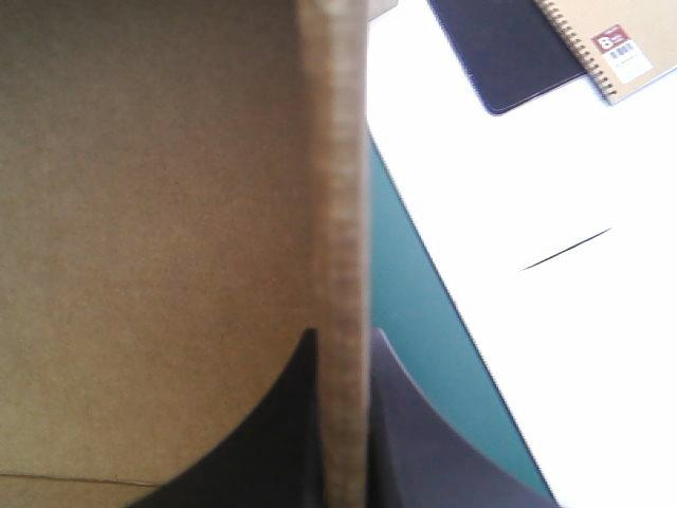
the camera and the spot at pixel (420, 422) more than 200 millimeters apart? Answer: nope
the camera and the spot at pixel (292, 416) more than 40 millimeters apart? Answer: yep
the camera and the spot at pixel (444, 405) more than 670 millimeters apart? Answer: nope
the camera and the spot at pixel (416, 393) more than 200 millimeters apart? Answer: nope
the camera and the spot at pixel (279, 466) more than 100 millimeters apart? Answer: nope
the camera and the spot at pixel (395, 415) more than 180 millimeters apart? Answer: nope
